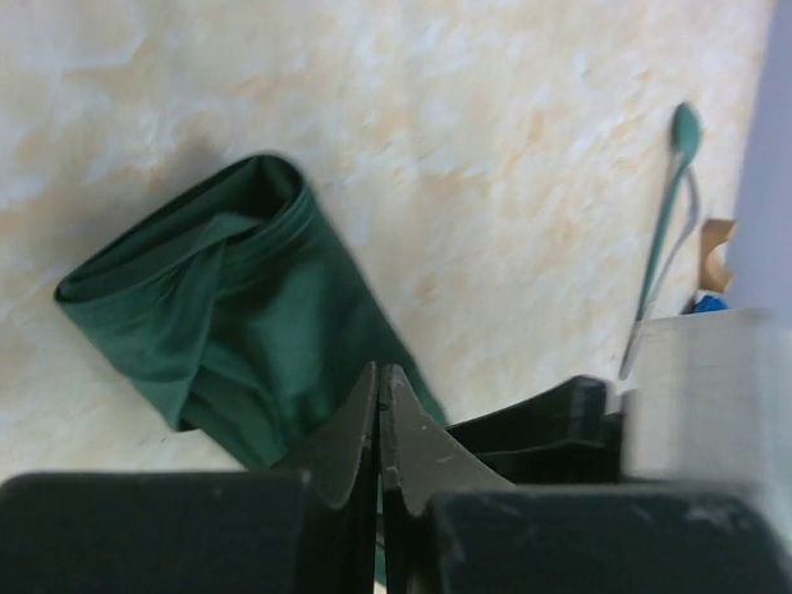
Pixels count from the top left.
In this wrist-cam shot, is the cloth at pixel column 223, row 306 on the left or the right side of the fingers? left
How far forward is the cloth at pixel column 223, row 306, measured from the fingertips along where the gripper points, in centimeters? 3.9 cm
